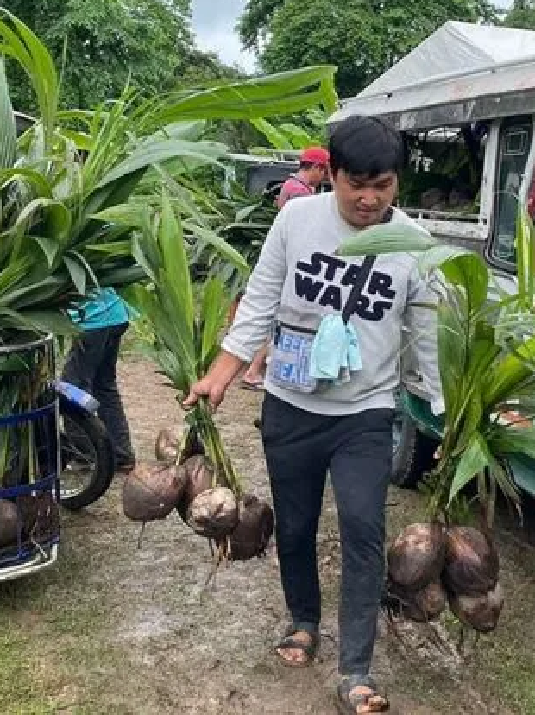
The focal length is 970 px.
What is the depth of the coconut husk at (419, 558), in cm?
255.9
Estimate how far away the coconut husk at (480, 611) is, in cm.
258.3
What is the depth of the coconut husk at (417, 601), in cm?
259.0
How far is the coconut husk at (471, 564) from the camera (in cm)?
255.9
